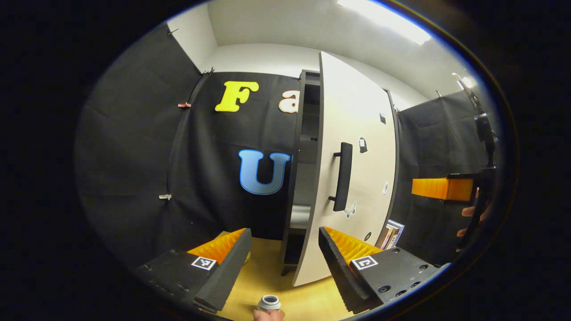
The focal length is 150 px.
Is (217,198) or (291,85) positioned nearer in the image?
(217,198)

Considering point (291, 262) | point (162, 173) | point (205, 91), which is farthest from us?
point (205, 91)

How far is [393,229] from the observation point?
473 millimetres

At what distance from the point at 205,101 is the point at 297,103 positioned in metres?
0.68

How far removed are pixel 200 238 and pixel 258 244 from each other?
0.48 metres

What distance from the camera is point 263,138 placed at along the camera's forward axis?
88.0cm

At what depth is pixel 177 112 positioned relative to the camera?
2.353 feet

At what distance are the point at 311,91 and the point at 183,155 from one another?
0.89 metres

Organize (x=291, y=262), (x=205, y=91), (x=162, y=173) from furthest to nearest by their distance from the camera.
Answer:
(x=205, y=91) > (x=162, y=173) > (x=291, y=262)

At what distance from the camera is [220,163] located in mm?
836

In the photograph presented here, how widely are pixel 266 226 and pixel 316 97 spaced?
0.90 m

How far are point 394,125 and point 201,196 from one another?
3.698 ft

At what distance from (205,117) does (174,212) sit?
80.1 cm

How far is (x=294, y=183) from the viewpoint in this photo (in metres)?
0.42

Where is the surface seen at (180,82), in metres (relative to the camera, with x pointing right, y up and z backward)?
(-0.721, 0.627, -0.637)

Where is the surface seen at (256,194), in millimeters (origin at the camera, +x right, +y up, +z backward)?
(-173, -225, -843)

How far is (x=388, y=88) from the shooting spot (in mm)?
1076

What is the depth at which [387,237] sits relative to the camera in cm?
47.7

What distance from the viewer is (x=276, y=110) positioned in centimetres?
91.2

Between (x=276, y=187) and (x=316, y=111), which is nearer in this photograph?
(x=316, y=111)

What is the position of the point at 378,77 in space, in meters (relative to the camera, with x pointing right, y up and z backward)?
(1.085, 1.109, -1.083)

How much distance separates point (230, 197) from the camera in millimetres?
824

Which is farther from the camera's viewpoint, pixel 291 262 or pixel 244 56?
pixel 244 56
